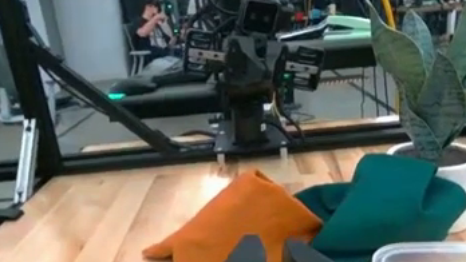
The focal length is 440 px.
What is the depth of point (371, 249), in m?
0.410
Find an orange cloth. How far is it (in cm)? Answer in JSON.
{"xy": [252, 207], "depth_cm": 41.2}
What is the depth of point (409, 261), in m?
0.318
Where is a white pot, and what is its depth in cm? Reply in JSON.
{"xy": [463, 173], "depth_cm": 43.9}
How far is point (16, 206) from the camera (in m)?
0.675
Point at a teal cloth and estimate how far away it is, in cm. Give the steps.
Pixel: (398, 205)
Endpoints: (325, 222), (451, 182)
Size in pixels = √((451 − 325)² + (222 − 182)²) = 132 px
Physical size ≈ 12.2 cm
Depth = focal length × physical size ÷ size in pixels = 440 × 12.2 ÷ 132 = 40.7 cm
